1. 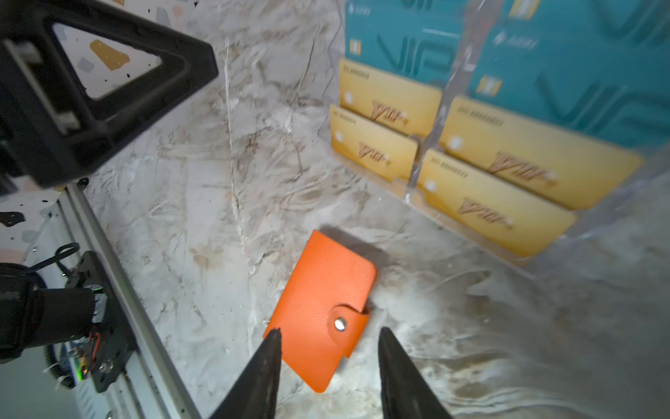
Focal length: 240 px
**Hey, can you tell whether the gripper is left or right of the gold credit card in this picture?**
left

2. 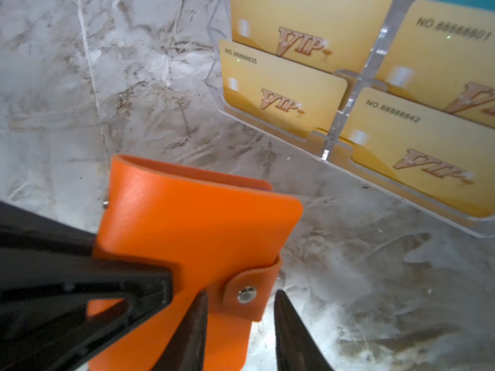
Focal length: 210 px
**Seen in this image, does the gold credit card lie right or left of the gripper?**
right

